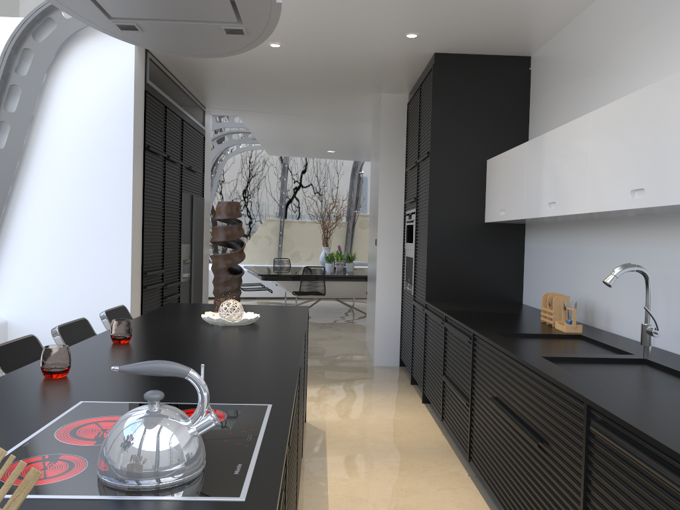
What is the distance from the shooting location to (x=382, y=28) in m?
4.31

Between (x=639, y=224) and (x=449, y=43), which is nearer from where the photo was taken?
(x=639, y=224)

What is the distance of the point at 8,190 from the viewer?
15.1 feet

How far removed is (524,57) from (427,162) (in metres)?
1.16

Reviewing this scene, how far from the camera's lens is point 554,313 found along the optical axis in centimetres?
358

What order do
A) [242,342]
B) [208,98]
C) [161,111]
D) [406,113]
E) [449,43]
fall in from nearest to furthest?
[242,342]
[449,43]
[161,111]
[406,113]
[208,98]

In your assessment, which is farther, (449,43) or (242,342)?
(449,43)

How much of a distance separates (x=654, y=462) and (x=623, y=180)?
1.50 metres

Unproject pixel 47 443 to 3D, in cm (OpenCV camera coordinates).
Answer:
(-68, 44, 138)

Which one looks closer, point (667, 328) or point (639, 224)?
point (667, 328)

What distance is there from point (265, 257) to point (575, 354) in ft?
35.2

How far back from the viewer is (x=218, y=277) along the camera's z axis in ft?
26.5

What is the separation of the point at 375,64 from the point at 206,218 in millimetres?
3229

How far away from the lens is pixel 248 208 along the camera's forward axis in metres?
12.7

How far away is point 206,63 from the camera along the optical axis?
5.31 metres

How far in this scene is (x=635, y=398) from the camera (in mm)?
1946

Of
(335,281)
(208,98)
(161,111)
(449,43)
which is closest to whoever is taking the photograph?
(449,43)

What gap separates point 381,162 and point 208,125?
2.48 meters

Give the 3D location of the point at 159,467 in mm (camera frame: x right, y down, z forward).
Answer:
(-356, 419, 1163)

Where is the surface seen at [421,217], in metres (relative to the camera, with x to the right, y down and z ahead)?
(0.72, -0.33, 5.21)

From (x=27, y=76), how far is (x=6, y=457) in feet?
13.5

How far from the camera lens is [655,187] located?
240 cm

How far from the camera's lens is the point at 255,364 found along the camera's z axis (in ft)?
7.56
